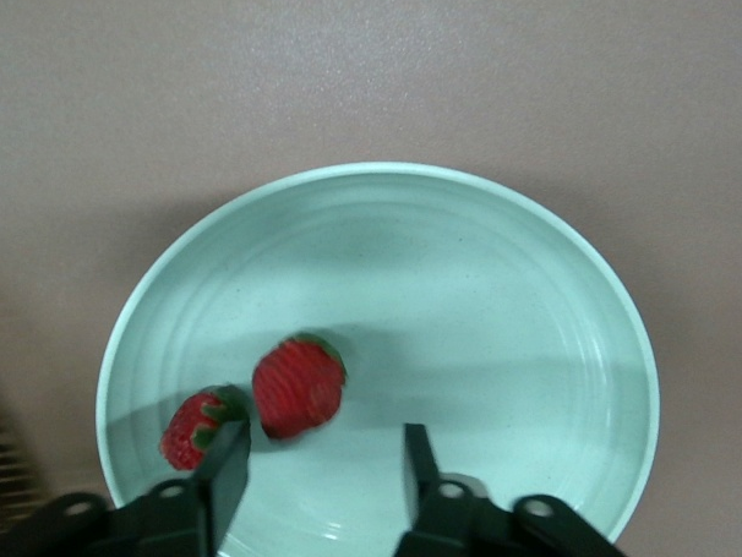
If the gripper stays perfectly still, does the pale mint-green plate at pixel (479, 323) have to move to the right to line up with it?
nope

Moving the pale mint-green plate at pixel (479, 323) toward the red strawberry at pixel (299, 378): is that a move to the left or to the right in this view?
left

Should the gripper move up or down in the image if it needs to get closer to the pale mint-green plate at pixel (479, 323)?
up

